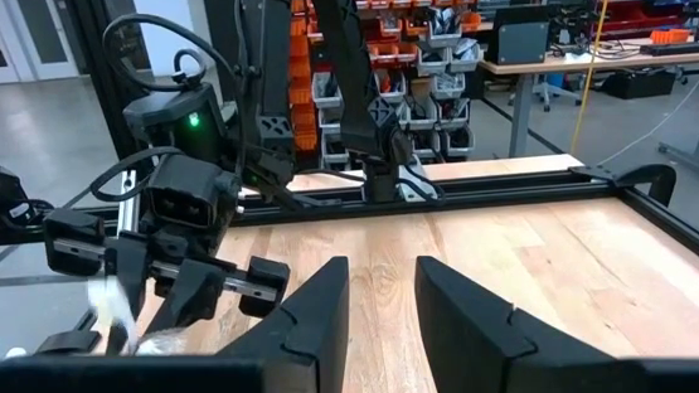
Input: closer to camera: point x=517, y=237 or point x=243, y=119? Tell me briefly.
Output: Going with point x=243, y=119.
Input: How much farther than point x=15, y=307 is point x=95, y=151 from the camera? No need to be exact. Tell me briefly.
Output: I'd say 161 centimeters.
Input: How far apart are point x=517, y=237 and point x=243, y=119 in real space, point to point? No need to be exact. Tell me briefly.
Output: It's about 39 centimeters.
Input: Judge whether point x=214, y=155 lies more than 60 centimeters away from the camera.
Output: No.
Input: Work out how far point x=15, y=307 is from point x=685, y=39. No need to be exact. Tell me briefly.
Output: 358 centimeters
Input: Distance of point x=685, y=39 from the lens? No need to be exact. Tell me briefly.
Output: Roughly 223 centimeters from the viewpoint.
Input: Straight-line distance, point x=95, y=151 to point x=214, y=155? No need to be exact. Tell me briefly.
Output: They're about 362 centimeters apart.
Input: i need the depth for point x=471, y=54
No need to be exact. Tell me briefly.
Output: I'd estimate 205 centimeters.
